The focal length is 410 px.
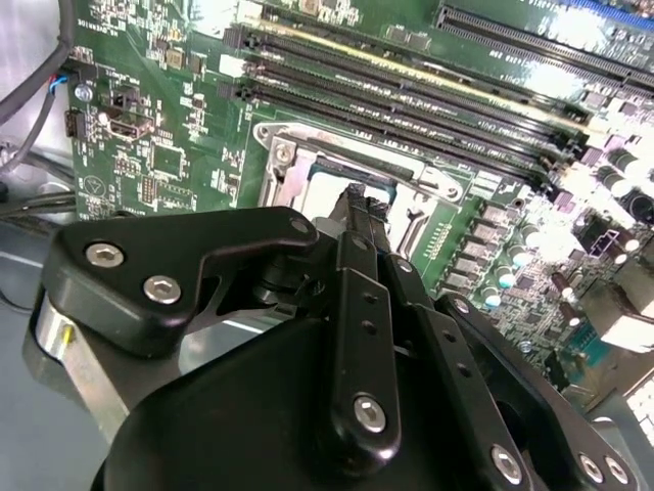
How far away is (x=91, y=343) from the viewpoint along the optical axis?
68 mm

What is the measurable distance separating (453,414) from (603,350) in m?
0.198

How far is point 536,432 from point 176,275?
0.083m

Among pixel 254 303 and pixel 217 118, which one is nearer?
pixel 254 303

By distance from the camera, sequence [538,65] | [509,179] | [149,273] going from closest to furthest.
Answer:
[149,273], [538,65], [509,179]

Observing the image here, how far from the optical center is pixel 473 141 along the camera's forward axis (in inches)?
7.02

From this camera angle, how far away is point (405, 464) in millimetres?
65

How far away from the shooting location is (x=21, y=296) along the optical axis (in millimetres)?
224

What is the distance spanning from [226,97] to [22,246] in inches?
7.24

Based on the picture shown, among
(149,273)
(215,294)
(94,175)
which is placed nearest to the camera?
(149,273)

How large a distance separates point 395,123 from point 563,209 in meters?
0.090

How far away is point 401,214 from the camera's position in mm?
197

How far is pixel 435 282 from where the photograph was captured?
22.3 cm

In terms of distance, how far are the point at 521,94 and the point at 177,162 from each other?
0.531 feet

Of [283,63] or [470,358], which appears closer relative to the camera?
[470,358]

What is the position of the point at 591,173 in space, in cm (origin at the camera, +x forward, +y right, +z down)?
(18.1, 12.0, -3.2)

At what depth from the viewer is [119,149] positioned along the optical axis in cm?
20.5

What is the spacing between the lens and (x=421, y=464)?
2.61 inches

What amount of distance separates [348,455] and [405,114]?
0.490ft

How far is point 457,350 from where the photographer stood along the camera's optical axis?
0.088 meters

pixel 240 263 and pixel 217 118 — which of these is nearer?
pixel 240 263

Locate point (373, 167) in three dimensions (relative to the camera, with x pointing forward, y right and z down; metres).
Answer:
(0.190, 0.023, -0.036)

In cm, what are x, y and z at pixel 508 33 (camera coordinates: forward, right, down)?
(14.7, 6.7, -7.7)
